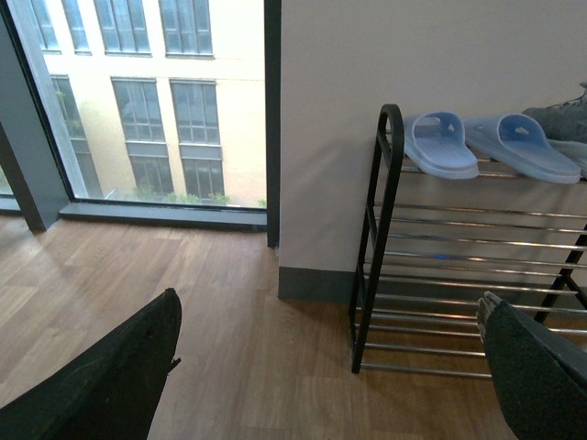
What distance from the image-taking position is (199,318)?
0.873 metres

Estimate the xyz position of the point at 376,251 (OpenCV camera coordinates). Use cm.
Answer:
(12.7, 4.1, 55.7)

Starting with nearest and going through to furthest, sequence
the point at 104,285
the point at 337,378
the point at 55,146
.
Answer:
the point at 337,378 → the point at 104,285 → the point at 55,146

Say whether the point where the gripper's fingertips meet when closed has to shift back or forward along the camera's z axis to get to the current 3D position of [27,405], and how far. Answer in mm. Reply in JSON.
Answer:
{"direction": "back", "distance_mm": 42}

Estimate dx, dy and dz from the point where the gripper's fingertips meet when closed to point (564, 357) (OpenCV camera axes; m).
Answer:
(0.044, 0.005, -0.031)

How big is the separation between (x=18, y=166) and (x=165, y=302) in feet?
4.328

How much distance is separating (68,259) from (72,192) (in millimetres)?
358

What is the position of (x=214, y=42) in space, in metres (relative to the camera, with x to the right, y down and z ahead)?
(-0.218, -0.506, 1.010)

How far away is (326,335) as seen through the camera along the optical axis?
2.705 ft

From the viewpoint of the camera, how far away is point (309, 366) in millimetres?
759

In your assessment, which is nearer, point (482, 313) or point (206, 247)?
point (482, 313)

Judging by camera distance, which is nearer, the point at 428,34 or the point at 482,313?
the point at 482,313

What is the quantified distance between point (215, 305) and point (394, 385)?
1.477ft

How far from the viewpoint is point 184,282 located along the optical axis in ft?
3.207

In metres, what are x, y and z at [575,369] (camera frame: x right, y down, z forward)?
(0.053, 0.027, 0.068)

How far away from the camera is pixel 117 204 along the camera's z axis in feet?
4.344

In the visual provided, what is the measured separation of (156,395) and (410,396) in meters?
0.729

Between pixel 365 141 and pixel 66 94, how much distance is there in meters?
1.010

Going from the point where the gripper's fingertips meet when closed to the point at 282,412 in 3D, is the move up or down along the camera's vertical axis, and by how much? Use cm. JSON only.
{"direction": "down", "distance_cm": 32.7}

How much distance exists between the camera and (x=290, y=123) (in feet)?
2.173

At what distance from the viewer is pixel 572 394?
68 mm

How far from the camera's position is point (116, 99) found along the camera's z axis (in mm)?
1134

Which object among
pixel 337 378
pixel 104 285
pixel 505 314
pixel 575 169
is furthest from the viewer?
pixel 104 285

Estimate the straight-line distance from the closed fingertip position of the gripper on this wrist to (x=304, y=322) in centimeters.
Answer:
78.6

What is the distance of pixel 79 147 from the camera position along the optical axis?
1.242 meters

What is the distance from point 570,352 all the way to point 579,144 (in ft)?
1.896
